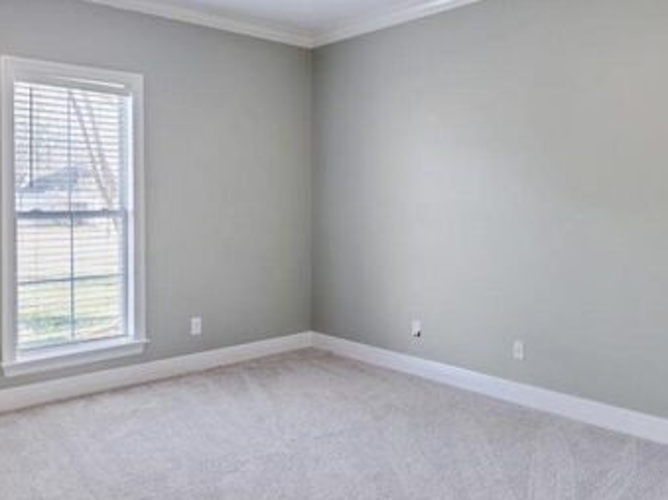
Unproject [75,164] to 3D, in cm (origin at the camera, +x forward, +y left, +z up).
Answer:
(408, 168, 56)

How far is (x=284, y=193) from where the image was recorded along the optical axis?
531cm

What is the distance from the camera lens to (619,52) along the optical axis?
362cm

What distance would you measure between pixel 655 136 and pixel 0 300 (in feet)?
12.5

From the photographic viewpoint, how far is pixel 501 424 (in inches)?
148

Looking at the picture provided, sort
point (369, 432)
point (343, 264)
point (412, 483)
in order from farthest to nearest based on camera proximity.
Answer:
point (343, 264) > point (369, 432) > point (412, 483)

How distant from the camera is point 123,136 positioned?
170 inches

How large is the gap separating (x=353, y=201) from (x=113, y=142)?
1.90 m

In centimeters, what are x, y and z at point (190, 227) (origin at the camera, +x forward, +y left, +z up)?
(470, 107, 17)

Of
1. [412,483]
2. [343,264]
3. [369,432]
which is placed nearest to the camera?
[412,483]

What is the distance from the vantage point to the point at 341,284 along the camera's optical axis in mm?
5282

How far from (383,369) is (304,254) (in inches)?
47.5

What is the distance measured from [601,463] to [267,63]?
3647 mm

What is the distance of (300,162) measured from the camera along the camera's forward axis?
5.40m

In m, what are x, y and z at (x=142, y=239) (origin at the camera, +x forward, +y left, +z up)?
(4.41, 1.33, 0.08)

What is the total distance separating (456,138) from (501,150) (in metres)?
0.36

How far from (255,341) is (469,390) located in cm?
173

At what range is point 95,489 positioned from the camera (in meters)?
2.86

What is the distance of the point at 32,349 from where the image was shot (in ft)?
13.1

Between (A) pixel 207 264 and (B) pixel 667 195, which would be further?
(A) pixel 207 264

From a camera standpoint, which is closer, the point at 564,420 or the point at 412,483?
the point at 412,483

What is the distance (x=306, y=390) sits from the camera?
434 cm

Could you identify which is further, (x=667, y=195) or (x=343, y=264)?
(x=343, y=264)
